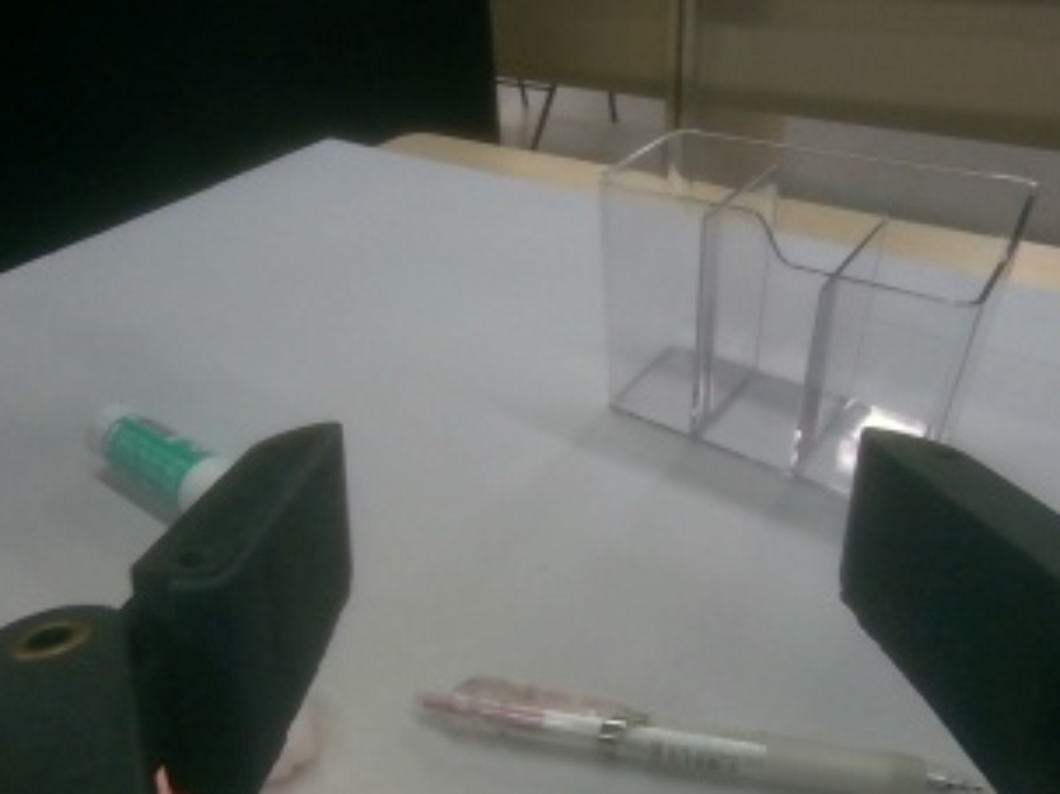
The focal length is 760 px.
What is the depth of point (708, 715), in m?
0.214
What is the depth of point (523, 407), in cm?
33.5
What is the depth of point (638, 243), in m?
0.270
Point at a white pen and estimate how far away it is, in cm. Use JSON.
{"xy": [495, 708], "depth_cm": 22.0}
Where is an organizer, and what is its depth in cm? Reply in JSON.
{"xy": [820, 309], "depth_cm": 23.5}
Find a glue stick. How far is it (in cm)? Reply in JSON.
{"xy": [148, 452], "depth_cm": 29.5}
